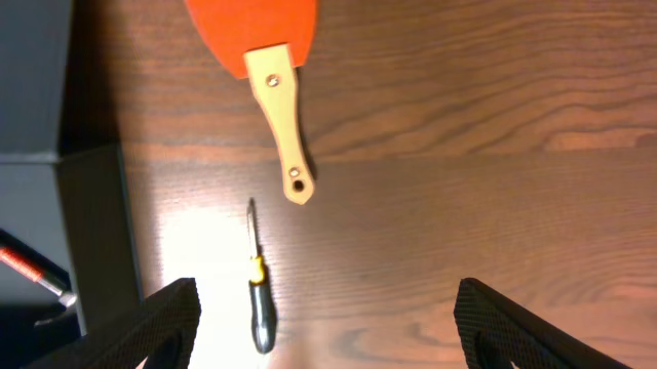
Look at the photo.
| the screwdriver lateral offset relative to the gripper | 6 centimeters to the left |
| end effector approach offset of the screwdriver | 16 centimeters |
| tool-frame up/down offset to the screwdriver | 16 centimeters down |
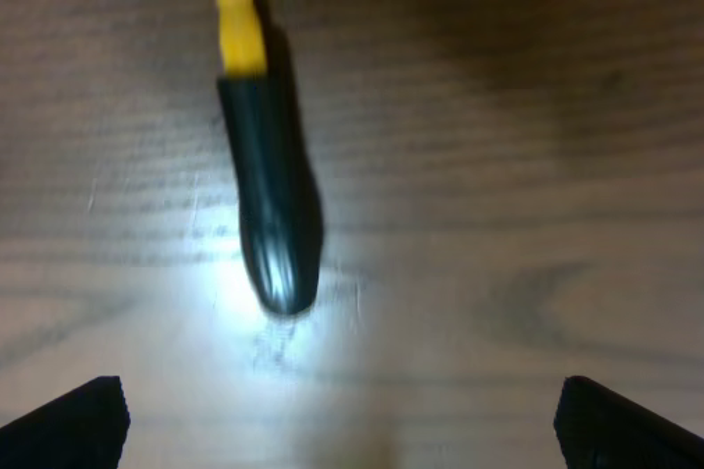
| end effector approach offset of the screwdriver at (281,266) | 5 centimeters |
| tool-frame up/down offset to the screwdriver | 1 centimeter up |
